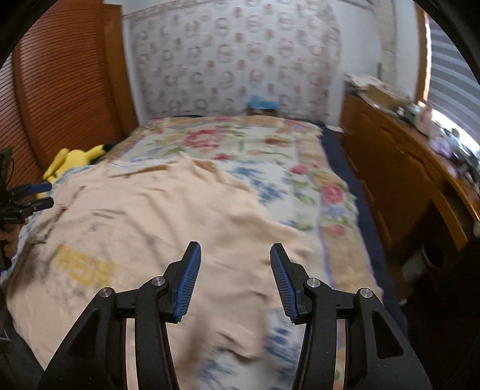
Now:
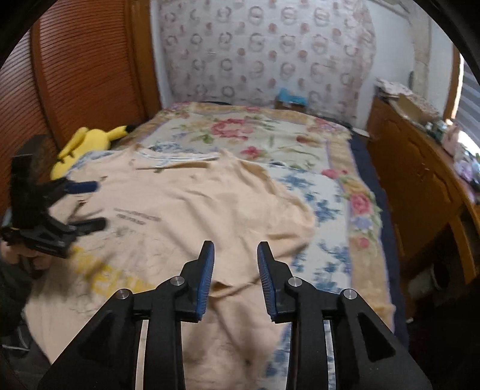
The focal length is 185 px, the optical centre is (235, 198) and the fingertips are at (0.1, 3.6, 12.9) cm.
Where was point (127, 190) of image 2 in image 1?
[102, 195]
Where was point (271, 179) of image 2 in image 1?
[225, 173]
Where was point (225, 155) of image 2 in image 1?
[182, 157]
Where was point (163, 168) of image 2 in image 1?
[131, 174]
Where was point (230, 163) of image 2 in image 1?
[185, 162]
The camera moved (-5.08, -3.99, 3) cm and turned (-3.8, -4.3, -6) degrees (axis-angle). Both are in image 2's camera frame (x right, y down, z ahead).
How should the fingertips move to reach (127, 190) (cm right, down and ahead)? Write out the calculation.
Same point in image 1: (102, 195)
Lens distortion: too large to triangulate
Estimated depth ~ 29.5 cm
Right of the camera ~ -19.5 cm
Down from the camera ~ -1.4 cm
From the fingertips = (right, down, depth) - fingertips = (-19.5, -1.4, 29.5) - (0.1, 3.6, 12.9) = (-19.6, -5.0, 16.6) cm
Between the fingers? no
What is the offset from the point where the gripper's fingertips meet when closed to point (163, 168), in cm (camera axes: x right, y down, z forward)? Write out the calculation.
Same point in image 1: (131, 174)
Lens distortion: too large to triangulate
Estimated depth ~ 33.3 cm
Right of the camera ~ -13.8 cm
Down from the camera ~ -5.7 cm
From the fingertips = (right, down, depth) - fingertips = (-13.8, -5.7, 33.3) - (0.1, 3.6, 12.9) = (-13.9, -9.3, 20.4) cm
Between the fingers? no
